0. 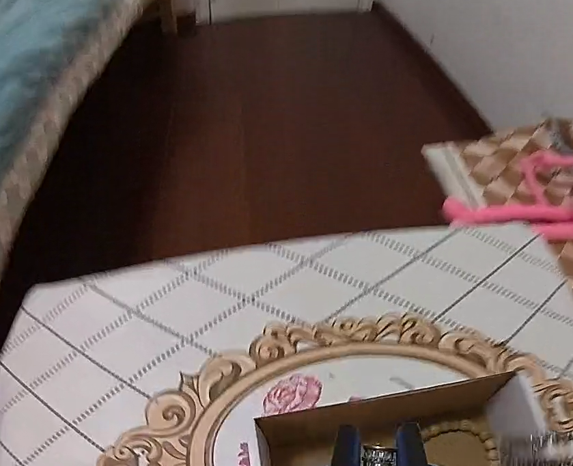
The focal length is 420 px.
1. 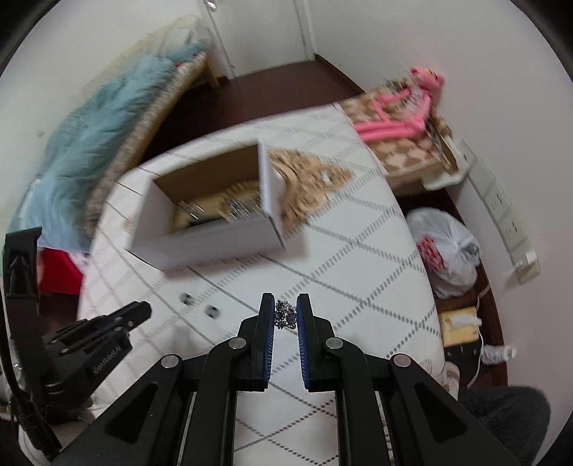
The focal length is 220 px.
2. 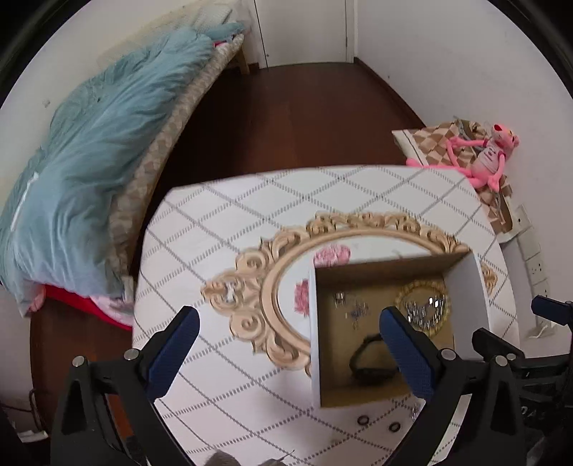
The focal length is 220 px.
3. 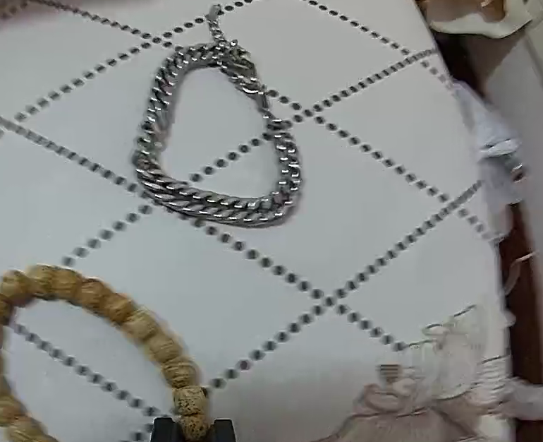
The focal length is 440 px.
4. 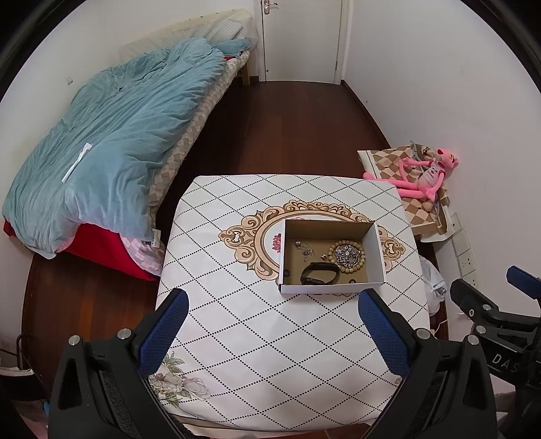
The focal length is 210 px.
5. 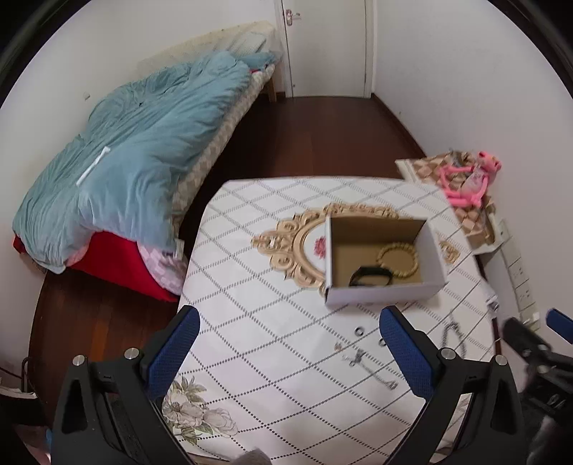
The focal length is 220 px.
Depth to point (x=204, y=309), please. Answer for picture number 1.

around 23.8 cm

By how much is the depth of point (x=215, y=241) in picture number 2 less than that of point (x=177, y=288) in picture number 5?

24.4 cm

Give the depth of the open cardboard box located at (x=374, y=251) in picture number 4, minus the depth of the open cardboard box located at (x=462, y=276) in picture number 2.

16.8 cm

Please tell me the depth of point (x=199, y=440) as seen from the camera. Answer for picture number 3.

around 11.6 cm

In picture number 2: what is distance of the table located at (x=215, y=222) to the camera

around 30.6 cm

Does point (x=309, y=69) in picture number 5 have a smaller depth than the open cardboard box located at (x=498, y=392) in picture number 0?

no

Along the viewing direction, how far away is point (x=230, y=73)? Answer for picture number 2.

around 167.3 cm

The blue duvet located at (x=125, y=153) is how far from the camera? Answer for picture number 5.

around 38.7 cm

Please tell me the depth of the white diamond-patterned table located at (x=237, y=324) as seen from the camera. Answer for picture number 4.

around 34.8 cm

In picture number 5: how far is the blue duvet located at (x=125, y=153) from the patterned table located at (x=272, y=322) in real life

around 49.7 cm

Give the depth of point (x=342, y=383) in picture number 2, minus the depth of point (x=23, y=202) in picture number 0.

-36.8 cm

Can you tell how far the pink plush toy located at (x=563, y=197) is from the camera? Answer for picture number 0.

around 75.7 cm

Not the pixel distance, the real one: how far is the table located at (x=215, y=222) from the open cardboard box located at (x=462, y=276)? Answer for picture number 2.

around 33.1 cm

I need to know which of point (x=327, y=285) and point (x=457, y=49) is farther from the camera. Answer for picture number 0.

point (x=457, y=49)

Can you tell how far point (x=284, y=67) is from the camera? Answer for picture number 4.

around 179.7 cm

